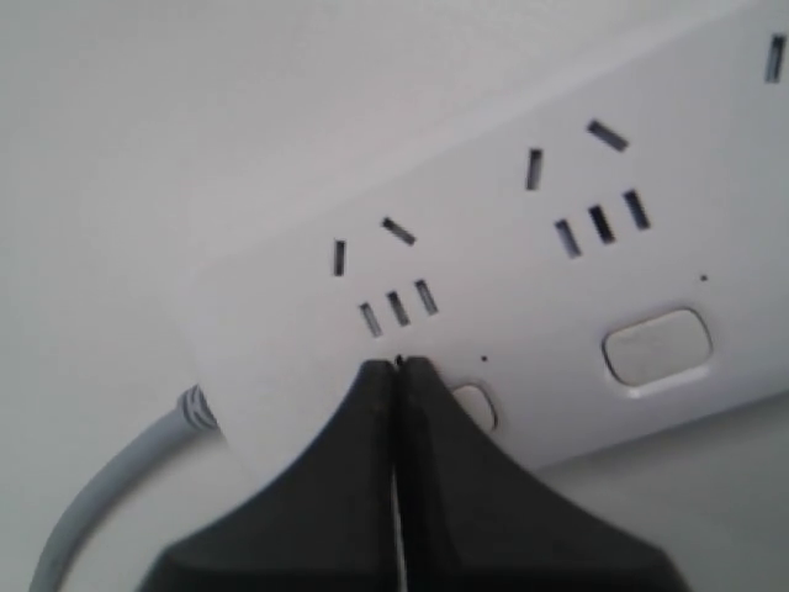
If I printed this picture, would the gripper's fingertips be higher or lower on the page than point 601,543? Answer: The gripper's fingertips are higher in the picture.
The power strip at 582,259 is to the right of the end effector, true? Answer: yes
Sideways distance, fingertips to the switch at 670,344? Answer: Estimate: 4.9 centimetres right.
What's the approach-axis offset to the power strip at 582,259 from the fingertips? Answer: That'd be 0.5 centimetres.
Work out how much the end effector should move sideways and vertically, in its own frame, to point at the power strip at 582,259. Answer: Go 3.4 centimetres right and 3.4 centimetres up.
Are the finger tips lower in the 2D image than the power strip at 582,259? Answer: Yes.
